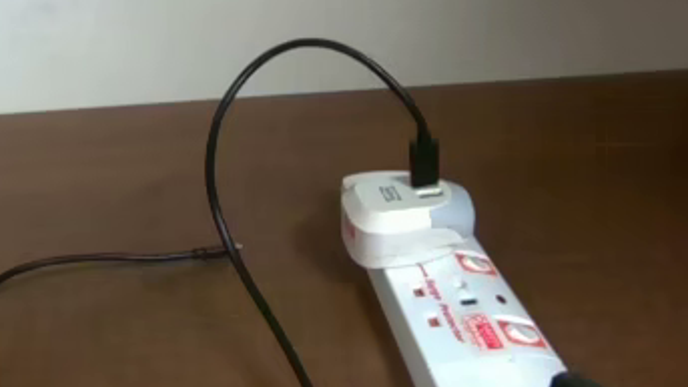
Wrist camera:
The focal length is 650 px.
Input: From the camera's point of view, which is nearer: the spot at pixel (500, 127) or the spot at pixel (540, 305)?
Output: The spot at pixel (500, 127) and the spot at pixel (540, 305) differ in depth, and the closer of them is the spot at pixel (540, 305).
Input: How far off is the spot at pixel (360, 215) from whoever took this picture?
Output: The scene depth at the spot at pixel (360, 215) is 371 millimetres.
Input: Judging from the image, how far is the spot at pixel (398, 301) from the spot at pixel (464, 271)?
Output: The spot at pixel (464, 271) lies at a distance from the spot at pixel (398, 301) of about 44 millimetres.
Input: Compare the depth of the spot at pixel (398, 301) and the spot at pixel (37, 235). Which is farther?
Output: Depth comparison of the spot at pixel (398, 301) and the spot at pixel (37, 235): the farther is the spot at pixel (37, 235).
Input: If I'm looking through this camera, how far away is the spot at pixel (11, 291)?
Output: The scene depth at the spot at pixel (11, 291) is 363 millimetres.
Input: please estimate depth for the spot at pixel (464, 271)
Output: The estimated depth of the spot at pixel (464, 271) from the camera is 368 millimetres.
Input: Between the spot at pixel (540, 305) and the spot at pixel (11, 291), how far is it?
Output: The spot at pixel (11, 291) and the spot at pixel (540, 305) sit about 307 millimetres from each other.
